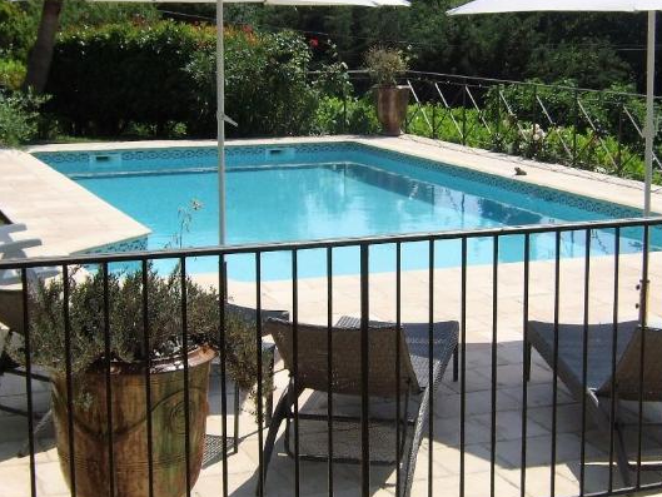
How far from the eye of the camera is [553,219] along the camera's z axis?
13215 millimetres

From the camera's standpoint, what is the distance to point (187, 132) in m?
20.2

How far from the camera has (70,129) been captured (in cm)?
2008

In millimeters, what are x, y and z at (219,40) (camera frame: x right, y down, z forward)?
(-708, -1322, 7434)

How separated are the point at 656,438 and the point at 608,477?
0.65 m

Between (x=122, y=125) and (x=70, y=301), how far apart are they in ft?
55.6

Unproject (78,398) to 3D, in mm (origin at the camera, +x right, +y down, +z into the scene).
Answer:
(-770, 457, 3588)

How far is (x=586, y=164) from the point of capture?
50.6ft

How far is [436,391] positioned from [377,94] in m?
13.9

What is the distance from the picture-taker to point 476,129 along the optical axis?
17.9 m

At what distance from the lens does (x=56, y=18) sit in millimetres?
19400

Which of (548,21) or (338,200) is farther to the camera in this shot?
(548,21)

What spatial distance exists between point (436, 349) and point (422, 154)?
11.4 meters

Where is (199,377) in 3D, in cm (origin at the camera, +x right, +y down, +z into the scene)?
(-42, 41, 375)

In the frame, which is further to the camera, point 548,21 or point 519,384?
point 548,21

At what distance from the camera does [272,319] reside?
4926 millimetres

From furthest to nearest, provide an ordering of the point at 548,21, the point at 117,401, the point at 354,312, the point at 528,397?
the point at 548,21 → the point at 354,312 → the point at 528,397 → the point at 117,401

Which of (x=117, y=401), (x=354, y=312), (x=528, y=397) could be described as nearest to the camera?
(x=117, y=401)

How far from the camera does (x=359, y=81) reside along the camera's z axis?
26.9 m

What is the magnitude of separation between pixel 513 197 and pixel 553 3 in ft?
26.1

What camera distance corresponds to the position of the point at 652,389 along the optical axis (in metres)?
4.70

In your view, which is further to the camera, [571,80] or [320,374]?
[571,80]

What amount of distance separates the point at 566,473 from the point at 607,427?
0.27 metres
